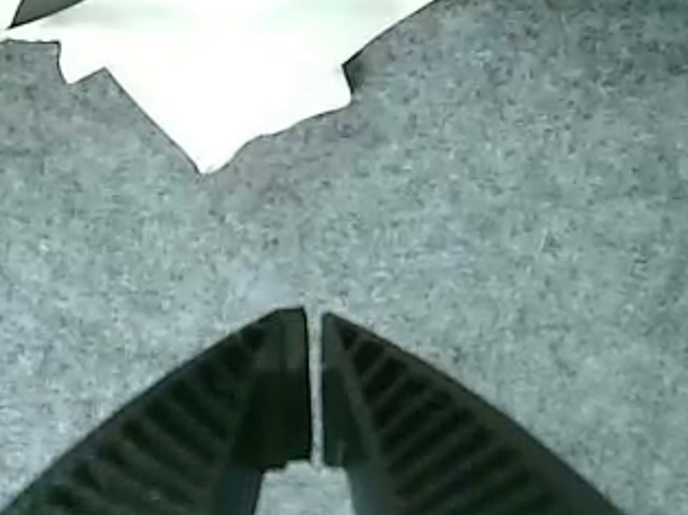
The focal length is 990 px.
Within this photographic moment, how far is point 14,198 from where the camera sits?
245 millimetres

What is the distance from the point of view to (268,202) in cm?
23.2

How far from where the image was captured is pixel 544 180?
8.56 inches

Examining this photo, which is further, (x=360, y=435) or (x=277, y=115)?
(x=277, y=115)

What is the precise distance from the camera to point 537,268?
0.22 metres

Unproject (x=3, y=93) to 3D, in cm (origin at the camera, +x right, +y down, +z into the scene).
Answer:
(-8.2, -4.0, 23.7)

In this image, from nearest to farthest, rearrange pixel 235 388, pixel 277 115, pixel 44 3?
1. pixel 235 388
2. pixel 44 3
3. pixel 277 115

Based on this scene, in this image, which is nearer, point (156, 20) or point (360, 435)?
point (360, 435)

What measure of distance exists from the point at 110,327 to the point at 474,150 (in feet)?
0.33

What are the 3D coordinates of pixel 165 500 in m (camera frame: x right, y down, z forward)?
(-0.017, 0.023, 0.099)

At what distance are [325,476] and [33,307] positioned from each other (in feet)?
0.28

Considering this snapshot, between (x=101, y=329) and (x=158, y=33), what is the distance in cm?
8.8

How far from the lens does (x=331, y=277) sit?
235 millimetres

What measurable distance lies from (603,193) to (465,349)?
49 millimetres

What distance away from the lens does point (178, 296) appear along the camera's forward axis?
24.4 centimetres

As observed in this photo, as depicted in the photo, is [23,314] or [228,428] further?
[23,314]

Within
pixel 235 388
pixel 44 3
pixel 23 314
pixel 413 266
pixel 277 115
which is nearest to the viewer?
pixel 235 388

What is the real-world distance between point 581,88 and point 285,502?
12.7cm

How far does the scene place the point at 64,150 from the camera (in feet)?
0.78

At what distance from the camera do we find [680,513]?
0.770ft

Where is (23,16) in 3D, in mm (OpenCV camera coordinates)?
(-62, -46, 188)

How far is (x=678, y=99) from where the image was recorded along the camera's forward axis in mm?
207
